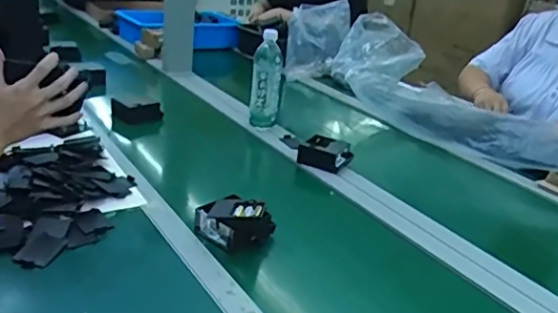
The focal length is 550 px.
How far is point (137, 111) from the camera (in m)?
1.28
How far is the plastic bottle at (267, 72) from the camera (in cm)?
124.7
